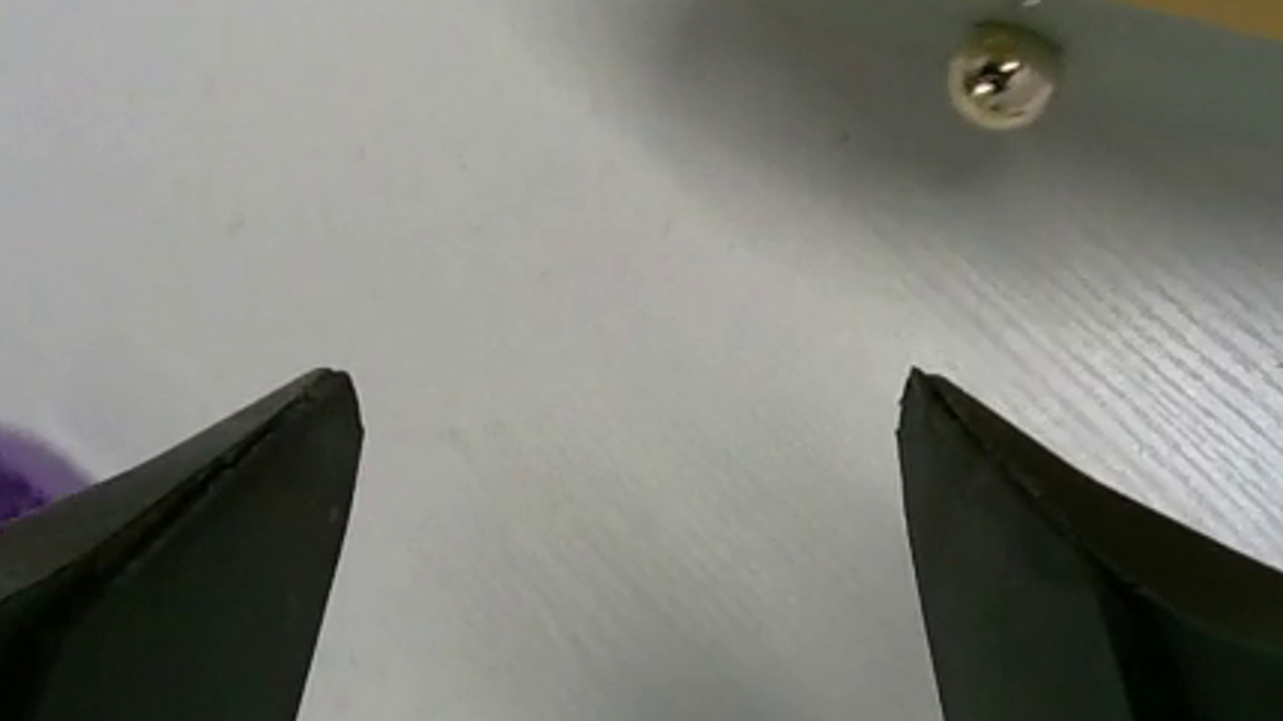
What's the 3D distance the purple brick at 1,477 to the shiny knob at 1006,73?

About 30.7 cm, straight-line.

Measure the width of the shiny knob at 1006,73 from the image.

Close to 2.1 cm.

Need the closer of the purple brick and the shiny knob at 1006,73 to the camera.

That's the shiny knob.

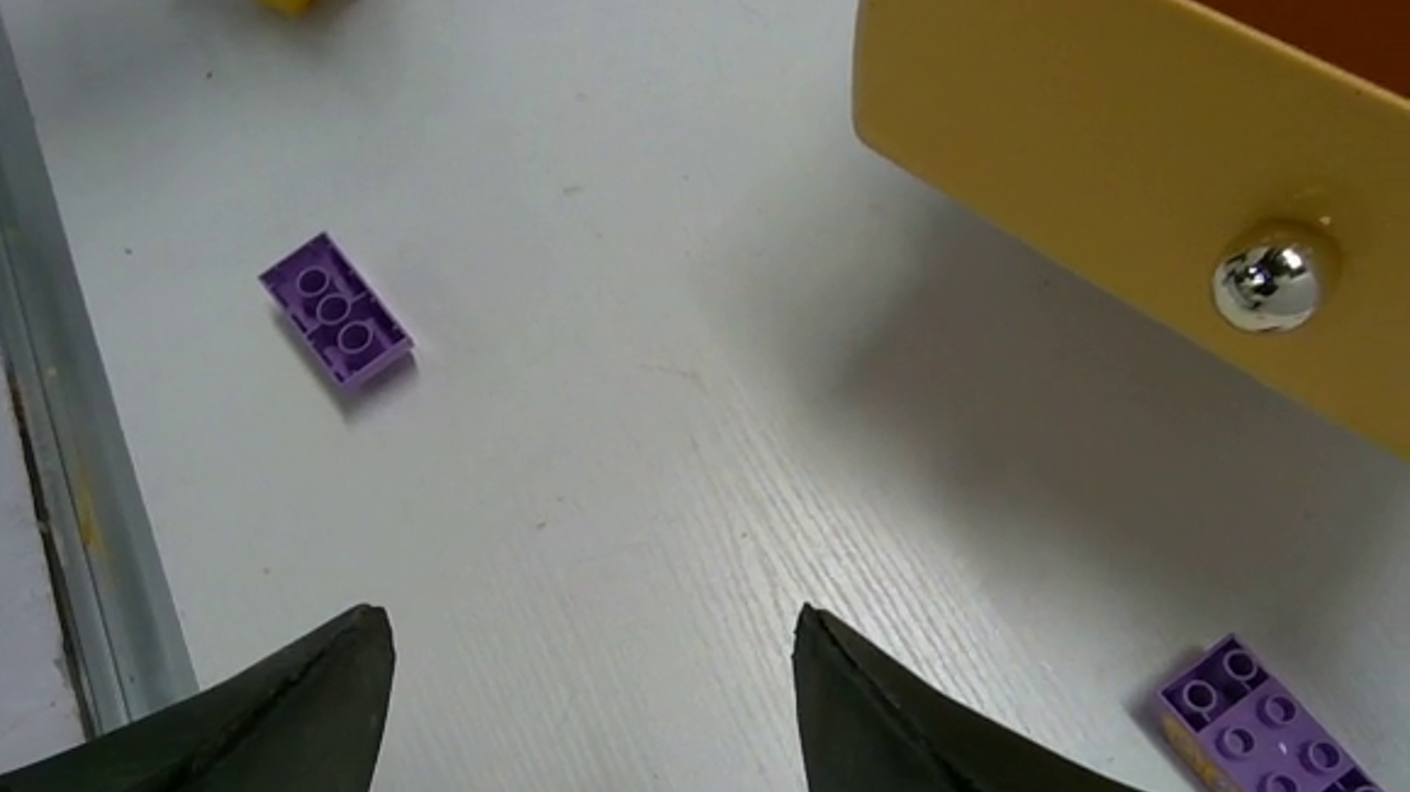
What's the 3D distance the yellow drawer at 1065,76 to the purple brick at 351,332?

About 25.0 cm, straight-line.

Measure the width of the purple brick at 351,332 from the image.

Close to 3.2 cm.

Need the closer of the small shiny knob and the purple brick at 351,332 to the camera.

That's the small shiny knob.

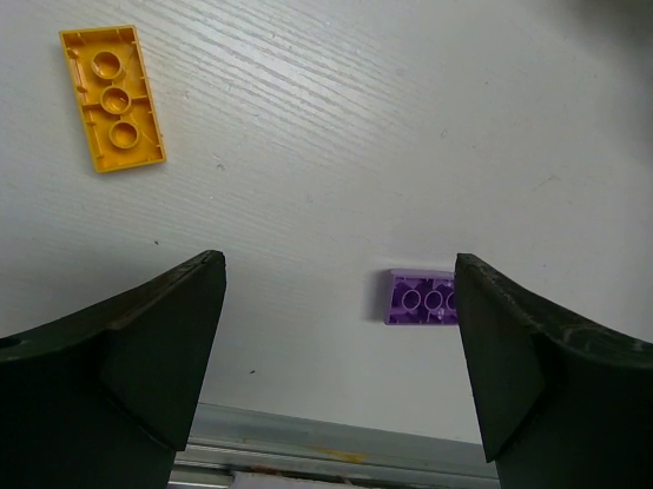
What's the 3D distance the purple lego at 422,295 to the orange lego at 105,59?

About 21.4 cm, straight-line.

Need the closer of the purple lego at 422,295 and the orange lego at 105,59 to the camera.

That's the orange lego.

